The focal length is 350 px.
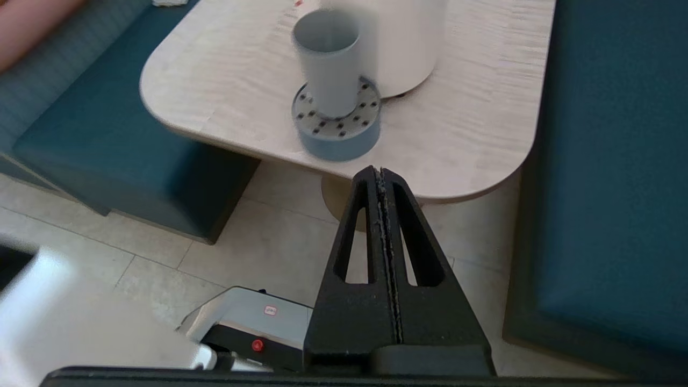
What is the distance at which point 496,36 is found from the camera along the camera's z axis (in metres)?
0.56

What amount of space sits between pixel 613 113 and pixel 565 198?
284 mm

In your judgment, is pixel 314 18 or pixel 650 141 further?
pixel 650 141

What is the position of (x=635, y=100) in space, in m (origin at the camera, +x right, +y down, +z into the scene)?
(0.719, -0.231, 0.836)

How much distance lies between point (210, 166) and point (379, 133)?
69.0 cm

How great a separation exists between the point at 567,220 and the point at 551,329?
0.24m

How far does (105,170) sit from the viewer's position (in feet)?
2.90

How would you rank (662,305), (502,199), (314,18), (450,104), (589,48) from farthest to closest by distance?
(502,199), (589,48), (662,305), (450,104), (314,18)

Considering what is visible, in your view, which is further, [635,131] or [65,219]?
[65,219]

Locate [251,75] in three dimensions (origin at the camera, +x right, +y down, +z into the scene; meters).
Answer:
(-0.152, -0.198, 0.575)

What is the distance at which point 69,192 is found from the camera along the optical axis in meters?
1.16

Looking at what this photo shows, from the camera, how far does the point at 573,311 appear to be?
0.64 metres

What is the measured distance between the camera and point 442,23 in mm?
454

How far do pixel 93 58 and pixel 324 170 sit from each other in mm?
1101

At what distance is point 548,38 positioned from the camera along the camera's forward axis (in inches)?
21.15

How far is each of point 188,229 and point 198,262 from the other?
0.527 feet

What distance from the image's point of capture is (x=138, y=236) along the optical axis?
1284 millimetres

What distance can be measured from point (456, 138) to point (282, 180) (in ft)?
3.08

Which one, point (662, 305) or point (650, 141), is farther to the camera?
point (650, 141)

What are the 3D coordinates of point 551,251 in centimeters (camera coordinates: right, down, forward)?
(42.2, 11.5, 69.1)

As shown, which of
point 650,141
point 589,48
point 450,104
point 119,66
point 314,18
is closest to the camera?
point 314,18

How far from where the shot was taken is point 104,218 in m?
1.34

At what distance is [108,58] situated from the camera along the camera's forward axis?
113.1 centimetres
